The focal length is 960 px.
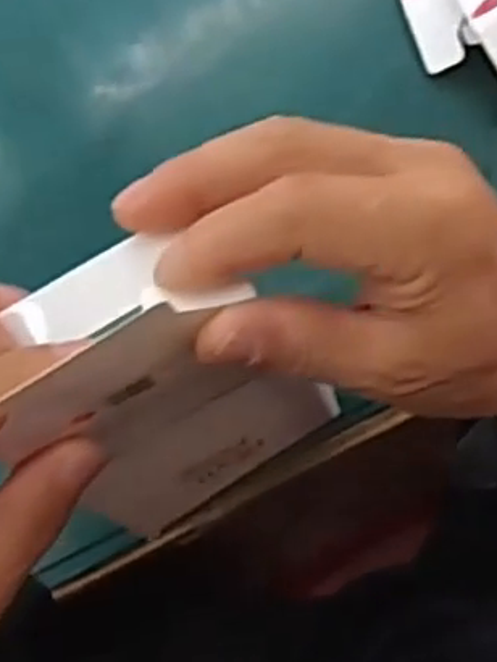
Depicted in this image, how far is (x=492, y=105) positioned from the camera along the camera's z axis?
1.534 ft

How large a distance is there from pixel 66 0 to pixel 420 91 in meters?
0.187

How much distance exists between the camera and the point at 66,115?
489 millimetres

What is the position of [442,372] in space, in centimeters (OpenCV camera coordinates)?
(5.7, 1.2, 27.9)

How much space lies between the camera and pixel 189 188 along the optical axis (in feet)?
0.910

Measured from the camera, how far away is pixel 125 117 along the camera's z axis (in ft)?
1.594

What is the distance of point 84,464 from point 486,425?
0.153 meters

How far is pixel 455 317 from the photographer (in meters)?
0.268

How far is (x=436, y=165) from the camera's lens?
272mm

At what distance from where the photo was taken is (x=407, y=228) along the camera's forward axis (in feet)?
0.833

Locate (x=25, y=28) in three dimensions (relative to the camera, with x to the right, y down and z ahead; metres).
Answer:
(-0.115, -0.155, 0.499)

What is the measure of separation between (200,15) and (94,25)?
5.5 centimetres

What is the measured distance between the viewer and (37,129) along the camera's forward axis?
1.604 feet

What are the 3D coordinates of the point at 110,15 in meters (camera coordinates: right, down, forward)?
(-0.071, -0.161, 0.496)

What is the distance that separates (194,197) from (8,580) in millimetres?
131

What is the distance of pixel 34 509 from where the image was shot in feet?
0.973
